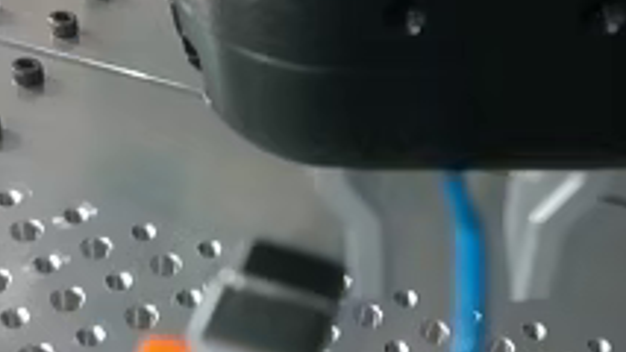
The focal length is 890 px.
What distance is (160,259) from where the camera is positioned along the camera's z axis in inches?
10.31

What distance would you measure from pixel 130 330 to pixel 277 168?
0.258ft

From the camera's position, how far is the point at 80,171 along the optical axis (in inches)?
11.09

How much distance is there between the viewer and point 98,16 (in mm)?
342

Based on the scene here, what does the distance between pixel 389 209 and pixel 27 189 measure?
111mm

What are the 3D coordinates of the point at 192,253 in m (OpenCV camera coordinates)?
(-0.035, 0.023, 0.263)

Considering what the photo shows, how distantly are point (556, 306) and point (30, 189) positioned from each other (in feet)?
0.533

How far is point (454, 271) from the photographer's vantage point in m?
0.273

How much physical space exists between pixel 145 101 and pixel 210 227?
6.1cm

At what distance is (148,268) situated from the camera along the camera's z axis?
258mm

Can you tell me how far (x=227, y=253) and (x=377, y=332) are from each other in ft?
0.166

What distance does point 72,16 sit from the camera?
331 mm

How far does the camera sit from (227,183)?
0.943 feet

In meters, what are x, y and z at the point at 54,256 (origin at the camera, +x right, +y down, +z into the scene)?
(-0.072, 0.023, 0.256)

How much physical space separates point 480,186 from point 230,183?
0.085m

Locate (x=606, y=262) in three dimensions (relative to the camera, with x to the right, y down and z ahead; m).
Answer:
(0.096, 0.028, 0.286)

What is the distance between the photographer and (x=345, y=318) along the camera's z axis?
25.3 cm

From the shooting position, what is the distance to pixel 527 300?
26.7cm
